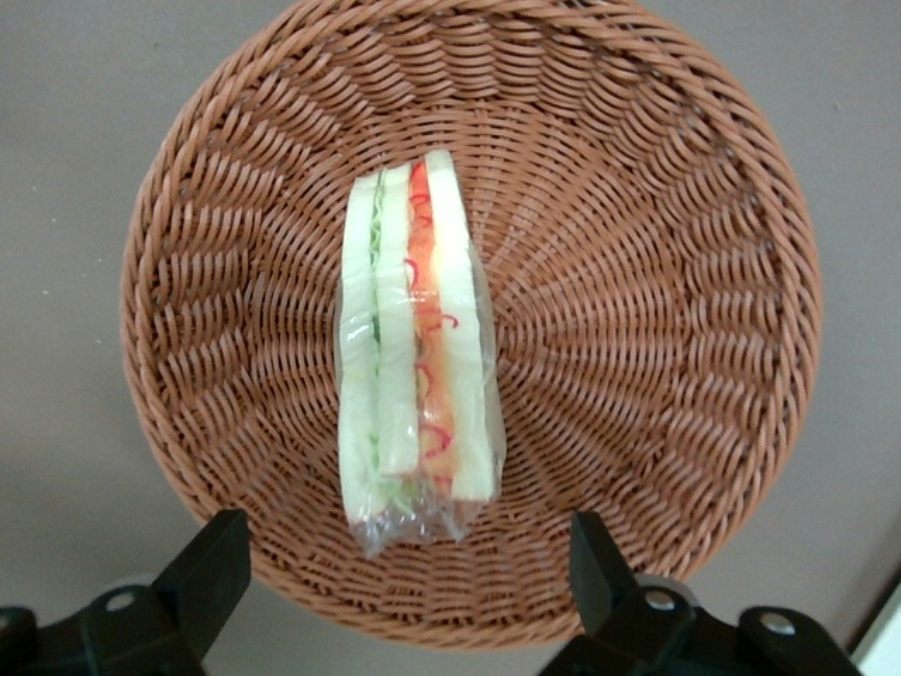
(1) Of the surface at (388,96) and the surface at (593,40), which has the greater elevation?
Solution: surface at (593,40)
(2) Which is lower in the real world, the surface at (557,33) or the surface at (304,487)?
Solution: surface at (304,487)
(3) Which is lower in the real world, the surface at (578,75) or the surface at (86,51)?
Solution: surface at (86,51)
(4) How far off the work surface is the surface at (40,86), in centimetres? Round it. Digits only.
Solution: 0
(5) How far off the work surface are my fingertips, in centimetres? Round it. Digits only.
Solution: 13
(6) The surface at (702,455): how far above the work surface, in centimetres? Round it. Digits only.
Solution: 4
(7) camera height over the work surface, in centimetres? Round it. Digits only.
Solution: 28
